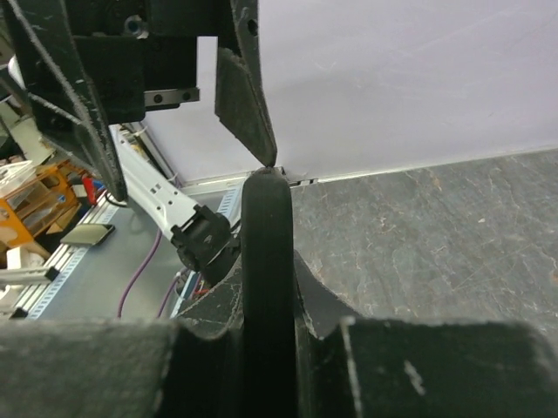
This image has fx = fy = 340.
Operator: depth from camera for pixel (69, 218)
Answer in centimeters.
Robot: 258.2 cm.
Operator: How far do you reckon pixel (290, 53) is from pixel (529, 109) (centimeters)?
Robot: 44.0 cm.
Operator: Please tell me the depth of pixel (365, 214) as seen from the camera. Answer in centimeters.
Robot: 61.4 cm.
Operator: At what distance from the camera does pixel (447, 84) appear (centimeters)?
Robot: 60.5 cm.
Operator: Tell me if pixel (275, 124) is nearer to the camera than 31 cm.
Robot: No.
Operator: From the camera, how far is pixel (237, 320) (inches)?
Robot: 3.0 in.
